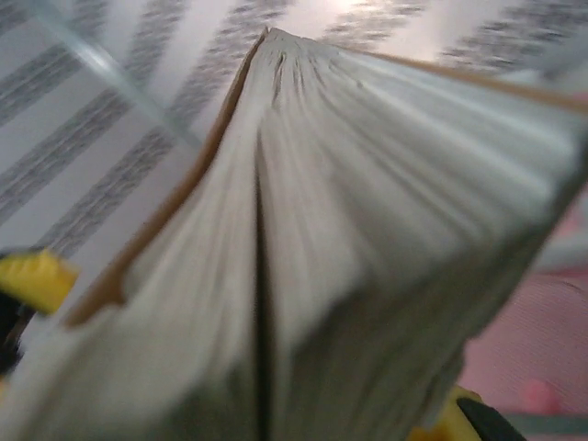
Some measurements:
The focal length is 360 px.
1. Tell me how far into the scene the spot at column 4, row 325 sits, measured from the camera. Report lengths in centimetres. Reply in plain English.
Looking through the camera, the spot at column 4, row 325 is about 28.0 cm away.
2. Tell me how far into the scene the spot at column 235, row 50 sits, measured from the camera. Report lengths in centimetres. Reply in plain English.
Looking through the camera, the spot at column 235, row 50 is about 68.6 cm away.
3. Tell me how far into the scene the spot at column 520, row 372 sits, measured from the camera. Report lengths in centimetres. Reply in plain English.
Looking through the camera, the spot at column 520, row 372 is about 24.2 cm away.
